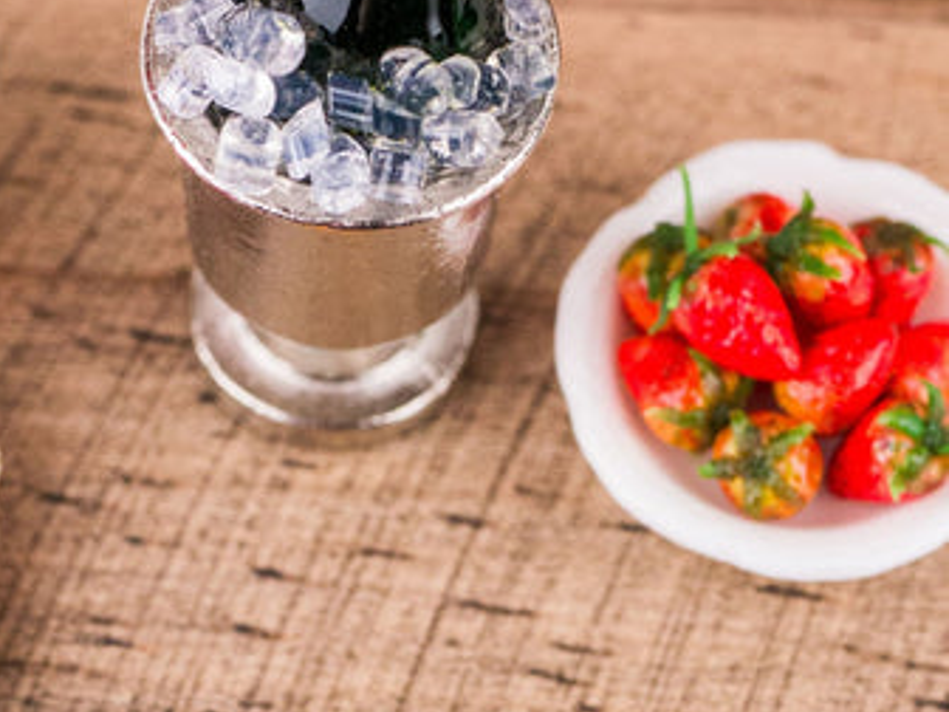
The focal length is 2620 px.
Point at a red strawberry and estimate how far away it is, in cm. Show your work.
Pixel: (730, 306)
Edges: (684, 168), (780, 380)
Span in pixels = √((780 - 684)² + (380 - 168)²) = 233 px
True span ≈ 1.0 cm
Distance = focal length × true span / span in pixels = 2620 × 1.0 / 233 = 11.2 cm
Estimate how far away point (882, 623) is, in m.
0.119
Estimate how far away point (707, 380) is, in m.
0.115
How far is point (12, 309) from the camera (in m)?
0.127
